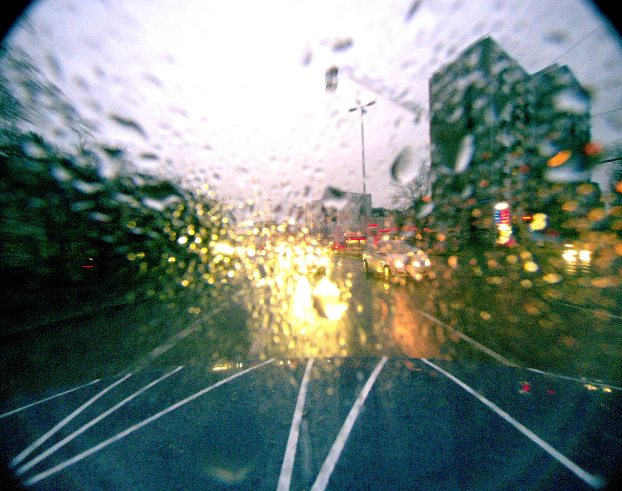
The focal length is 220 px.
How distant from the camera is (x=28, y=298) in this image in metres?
6.03

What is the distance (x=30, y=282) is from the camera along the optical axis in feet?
21.0

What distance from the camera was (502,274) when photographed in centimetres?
885

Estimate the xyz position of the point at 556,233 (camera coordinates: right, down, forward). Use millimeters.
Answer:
(55765, -3312, 49844)

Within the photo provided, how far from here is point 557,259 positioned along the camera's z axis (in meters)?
18.3

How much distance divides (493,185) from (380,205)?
1580 inches

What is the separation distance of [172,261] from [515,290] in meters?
18.2

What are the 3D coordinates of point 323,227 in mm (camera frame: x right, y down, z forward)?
(1512, -2680, 28271)

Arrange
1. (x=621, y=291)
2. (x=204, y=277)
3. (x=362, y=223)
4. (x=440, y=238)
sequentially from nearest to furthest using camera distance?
1. (x=621, y=291)
2. (x=204, y=277)
3. (x=362, y=223)
4. (x=440, y=238)

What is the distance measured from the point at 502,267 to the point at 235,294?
415 inches

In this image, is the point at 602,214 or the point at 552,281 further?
the point at 602,214

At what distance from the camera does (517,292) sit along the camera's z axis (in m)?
8.42

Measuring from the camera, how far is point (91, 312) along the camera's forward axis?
19.7ft

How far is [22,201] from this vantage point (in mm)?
5767

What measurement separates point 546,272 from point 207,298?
12287 mm

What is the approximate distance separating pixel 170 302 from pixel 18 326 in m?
3.03

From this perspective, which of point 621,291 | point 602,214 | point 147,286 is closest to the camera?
point 621,291

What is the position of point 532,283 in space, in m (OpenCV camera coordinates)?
(8.10, 1.32, 8.01)

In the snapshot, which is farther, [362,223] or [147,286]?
[362,223]

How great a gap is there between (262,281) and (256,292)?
2.46m

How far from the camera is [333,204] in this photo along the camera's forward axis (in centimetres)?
2774

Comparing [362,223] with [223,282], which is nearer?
[223,282]

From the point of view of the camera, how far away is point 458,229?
950 inches
